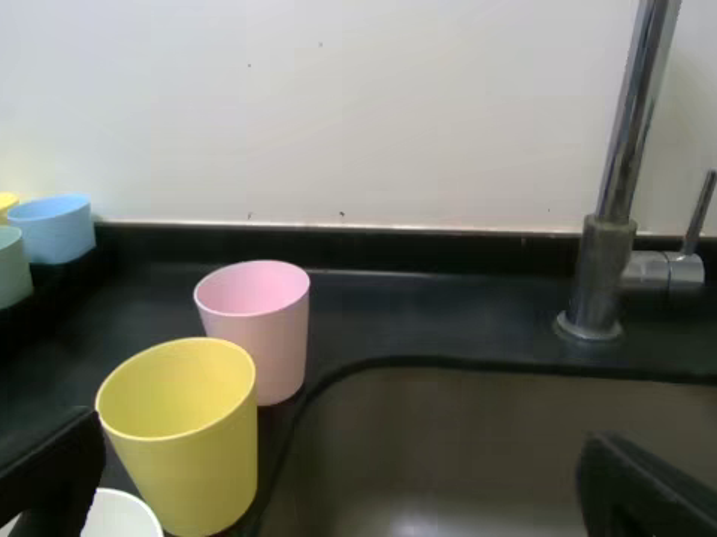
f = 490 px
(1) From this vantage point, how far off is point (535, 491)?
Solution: 0.278 m.
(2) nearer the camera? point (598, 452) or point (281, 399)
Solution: Point (598, 452).
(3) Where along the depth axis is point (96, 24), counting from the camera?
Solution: 0.457 m.
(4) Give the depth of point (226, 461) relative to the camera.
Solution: 0.226 m.
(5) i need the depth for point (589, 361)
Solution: 0.371 m.
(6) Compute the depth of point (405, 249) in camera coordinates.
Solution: 0.507 m.
